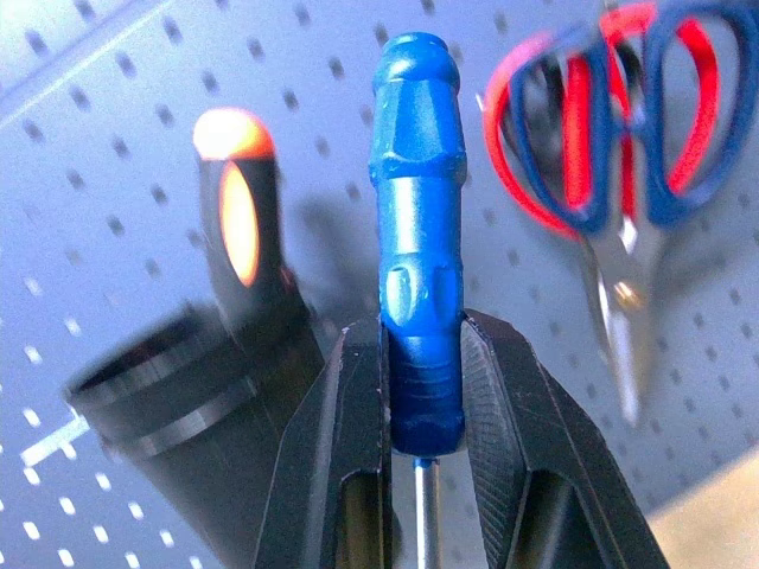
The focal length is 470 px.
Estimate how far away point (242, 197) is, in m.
0.137
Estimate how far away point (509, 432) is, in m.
0.065
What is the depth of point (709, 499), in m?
0.278
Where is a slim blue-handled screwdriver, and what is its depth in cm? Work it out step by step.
Location: (418, 162)
Endpoints: (381, 301), (461, 301)
Size in the image = 461 - 381 = 80 px
Actual size ~ 1.6 cm
Depth = focal length * actual size / size in the image = 470 * 1.6 / 80 = 9.4 cm
